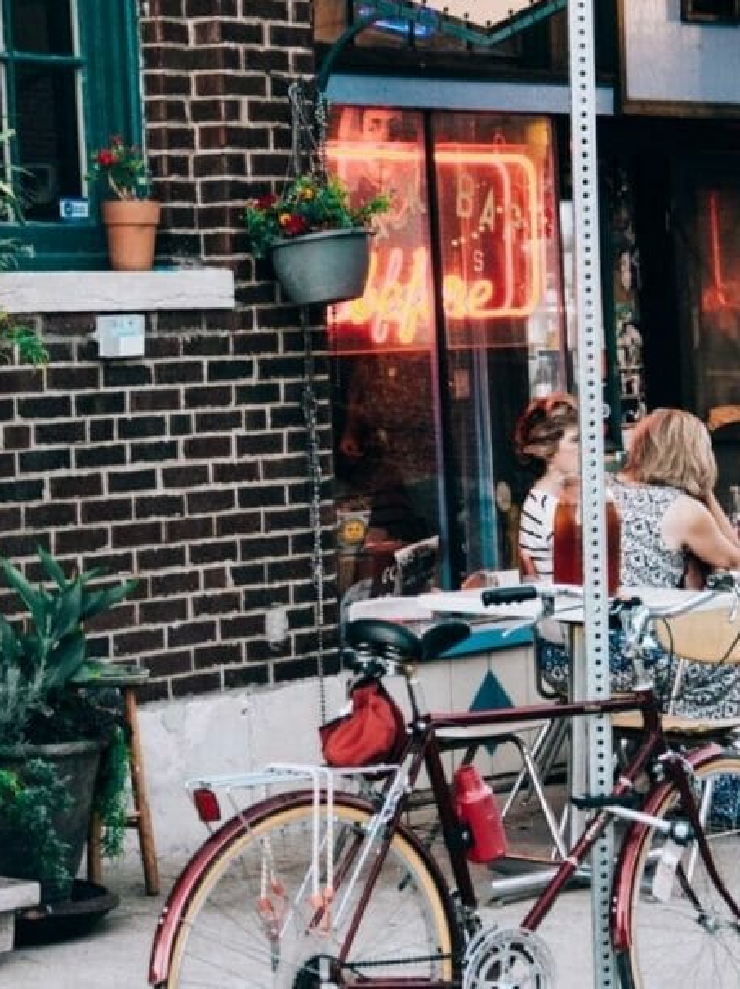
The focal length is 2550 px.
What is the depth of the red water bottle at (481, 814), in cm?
593.0
